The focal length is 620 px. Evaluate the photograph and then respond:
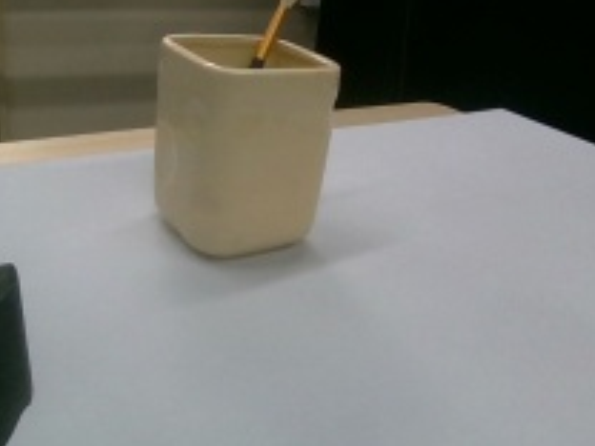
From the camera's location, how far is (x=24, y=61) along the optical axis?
1421 mm

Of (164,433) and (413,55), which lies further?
(413,55)

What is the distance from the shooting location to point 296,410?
0.251 m

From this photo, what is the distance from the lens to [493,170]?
551 mm

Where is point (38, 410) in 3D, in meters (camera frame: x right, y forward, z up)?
(-0.099, 0.228, -0.072)

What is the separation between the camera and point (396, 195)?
469 mm

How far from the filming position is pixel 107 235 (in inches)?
13.87

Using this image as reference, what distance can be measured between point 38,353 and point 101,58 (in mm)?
1416

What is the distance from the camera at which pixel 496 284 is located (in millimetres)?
370

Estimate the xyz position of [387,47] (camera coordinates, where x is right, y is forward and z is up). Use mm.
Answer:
(220, 1563, 434)

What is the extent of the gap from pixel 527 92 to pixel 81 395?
1295 mm

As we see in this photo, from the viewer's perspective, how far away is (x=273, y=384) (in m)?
0.262

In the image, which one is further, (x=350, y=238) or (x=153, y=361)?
(x=350, y=238)

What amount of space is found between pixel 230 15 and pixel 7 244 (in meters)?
1.512

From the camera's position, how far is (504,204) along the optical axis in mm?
484

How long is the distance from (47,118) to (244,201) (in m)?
1.352

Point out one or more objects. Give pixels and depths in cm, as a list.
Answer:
- holder [247, 144]: 31.4 cm

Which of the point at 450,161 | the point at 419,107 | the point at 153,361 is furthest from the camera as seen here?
the point at 419,107
